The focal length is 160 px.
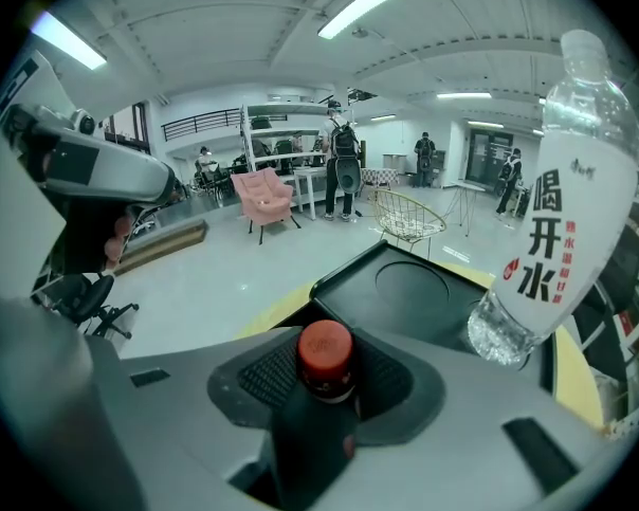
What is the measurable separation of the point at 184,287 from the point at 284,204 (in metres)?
1.536

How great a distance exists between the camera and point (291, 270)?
5.104ft

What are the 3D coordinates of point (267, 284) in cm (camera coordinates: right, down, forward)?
(-48.4, 26.5, 142.7)

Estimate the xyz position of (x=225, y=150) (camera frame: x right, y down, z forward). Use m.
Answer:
(-5.072, -5.562, 6.896)

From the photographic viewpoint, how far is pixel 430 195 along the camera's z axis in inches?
133.66

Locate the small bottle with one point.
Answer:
[563, 207]

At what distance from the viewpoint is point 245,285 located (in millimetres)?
1438

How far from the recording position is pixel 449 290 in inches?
5.79

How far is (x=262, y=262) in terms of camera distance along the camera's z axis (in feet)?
5.579

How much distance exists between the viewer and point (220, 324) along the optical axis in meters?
1.092

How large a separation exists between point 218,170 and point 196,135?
418.4cm

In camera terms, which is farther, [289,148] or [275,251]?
[289,148]

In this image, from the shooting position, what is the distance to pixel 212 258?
1858 millimetres

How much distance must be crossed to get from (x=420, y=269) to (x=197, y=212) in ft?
12.605

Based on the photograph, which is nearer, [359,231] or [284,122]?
[359,231]

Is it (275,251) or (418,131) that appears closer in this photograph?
(275,251)

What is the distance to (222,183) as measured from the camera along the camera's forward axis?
3555 mm

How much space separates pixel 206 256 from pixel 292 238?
47.28 inches
